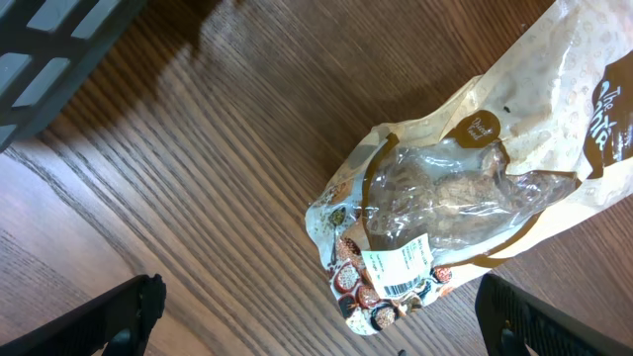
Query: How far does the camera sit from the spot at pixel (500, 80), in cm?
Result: 16.5
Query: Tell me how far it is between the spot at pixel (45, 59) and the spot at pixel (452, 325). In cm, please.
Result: 26.9
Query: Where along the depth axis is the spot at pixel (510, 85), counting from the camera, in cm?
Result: 16.1
